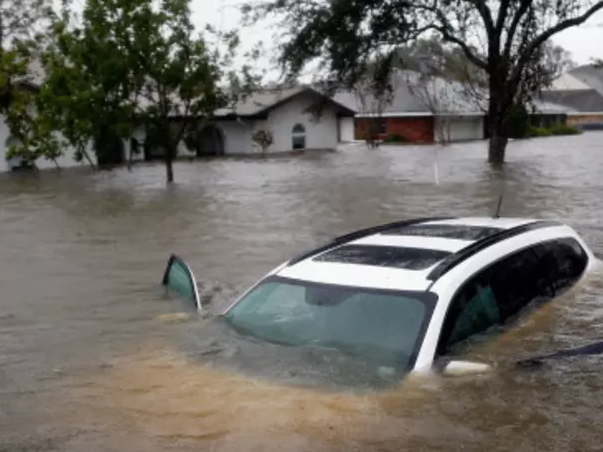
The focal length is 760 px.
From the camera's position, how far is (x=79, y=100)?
23325 mm

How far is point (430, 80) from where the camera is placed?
51.7 meters

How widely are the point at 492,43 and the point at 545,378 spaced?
25007 millimetres

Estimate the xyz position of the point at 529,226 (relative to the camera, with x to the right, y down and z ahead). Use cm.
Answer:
(203, 0, 663)

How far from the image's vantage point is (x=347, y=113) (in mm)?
45210

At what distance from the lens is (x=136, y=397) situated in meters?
5.72

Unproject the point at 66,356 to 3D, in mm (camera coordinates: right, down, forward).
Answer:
(-2093, 1170, 6932)

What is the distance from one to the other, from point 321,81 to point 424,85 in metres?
22.9

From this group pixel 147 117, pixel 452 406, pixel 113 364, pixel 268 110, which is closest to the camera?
pixel 452 406

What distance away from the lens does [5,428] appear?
5368 mm

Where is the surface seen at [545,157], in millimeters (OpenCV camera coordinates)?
(10733, -3026, 32900)

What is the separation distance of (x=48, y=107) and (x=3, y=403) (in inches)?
801

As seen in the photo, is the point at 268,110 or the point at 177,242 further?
the point at 268,110

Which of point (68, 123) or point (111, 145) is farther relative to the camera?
point (111, 145)

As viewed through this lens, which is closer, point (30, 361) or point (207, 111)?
point (30, 361)

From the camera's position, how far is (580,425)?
4.89 metres

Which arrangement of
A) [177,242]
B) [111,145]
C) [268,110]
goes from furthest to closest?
[268,110]
[111,145]
[177,242]

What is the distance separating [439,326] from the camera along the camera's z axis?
5065 millimetres

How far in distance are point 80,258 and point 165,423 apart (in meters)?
7.33

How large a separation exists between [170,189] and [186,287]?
14561mm

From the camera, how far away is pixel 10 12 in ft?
181

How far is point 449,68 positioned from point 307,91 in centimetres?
919

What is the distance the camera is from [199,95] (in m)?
24.5
